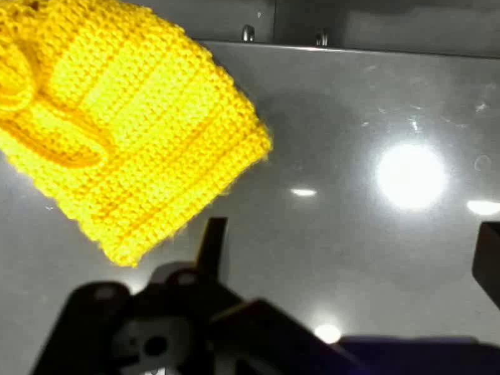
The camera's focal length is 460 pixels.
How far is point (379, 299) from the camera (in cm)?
41.1
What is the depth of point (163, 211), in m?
0.366
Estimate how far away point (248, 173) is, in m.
0.378
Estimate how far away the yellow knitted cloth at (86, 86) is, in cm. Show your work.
True size ≈ 15.9 cm
Edges: (19, 171), (149, 9)
Size in the image = √((149 - 19)² + (171 - 9)²) = 208 px
Distance = focal length · true size / size in the image = 460 · 15.9 / 208 = 35.2 cm
